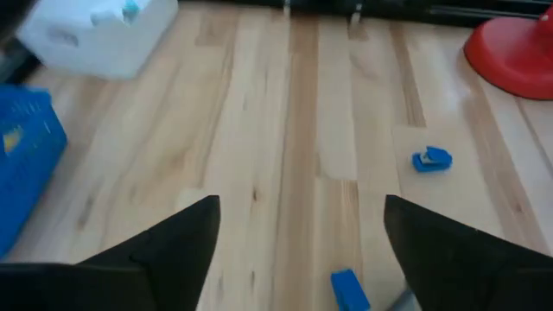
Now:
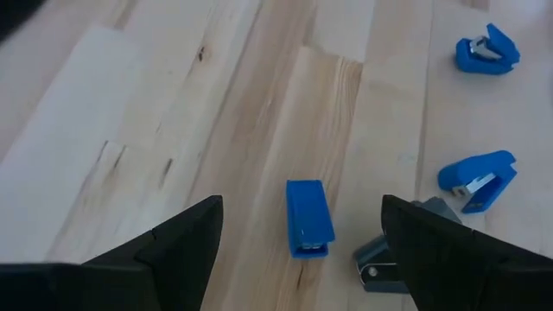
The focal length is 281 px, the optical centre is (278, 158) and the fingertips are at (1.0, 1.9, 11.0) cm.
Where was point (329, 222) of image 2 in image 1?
[365, 297]
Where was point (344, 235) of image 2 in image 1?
[374, 302]
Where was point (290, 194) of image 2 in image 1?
[335, 284]
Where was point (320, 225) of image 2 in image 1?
[360, 300]
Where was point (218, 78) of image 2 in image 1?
[269, 211]
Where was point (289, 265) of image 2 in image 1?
out of view
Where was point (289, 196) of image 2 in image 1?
[335, 285]
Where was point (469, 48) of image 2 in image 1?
[420, 159]
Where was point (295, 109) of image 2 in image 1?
[322, 222]
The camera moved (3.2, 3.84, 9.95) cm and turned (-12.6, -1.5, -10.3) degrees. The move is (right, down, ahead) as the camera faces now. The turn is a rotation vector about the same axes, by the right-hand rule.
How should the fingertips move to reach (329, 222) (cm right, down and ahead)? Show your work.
Match in image 1: (365, 297)
Lens distortion: small, but the parallax is too slight for a reliable depth
Estimated depth ≈ 12.5 cm
Right of the camera = (x − centre x) × depth ÷ focal length = (329 − 278) × 12.5 ÷ 281 = 2.3 cm
Down from the camera = (y − centre y) × depth ÷ focal length = (222 − 158) × 12.5 ÷ 281 = 2.8 cm
Offset = (right, down, depth) − fingertips = (2.3, 2.8, 12.5) − (1.0, 1.9, 11.0) = (1.3, 0.9, 1.5) cm
Between the fingers? maybe
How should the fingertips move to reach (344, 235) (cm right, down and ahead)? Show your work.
Match in image 1: (374, 302)
Lens distortion: small, but the parallax is too slight for a reliable depth
Estimated depth ≈ 15.0 cm
Right of the camera = (x − centre x) × depth ÷ focal length = (344 − 278) × 15.0 ÷ 281 = 3.5 cm
Down from the camera = (y − centre y) × depth ÷ focal length = (235 − 158) × 15.0 ÷ 281 = 4.1 cm
Offset = (right, down, depth) − fingertips = (3.5, 4.1, 15.0) − (1.0, 1.9, 11.0) = (2.5, 2.2, 4.0) cm
Between the fingers? no
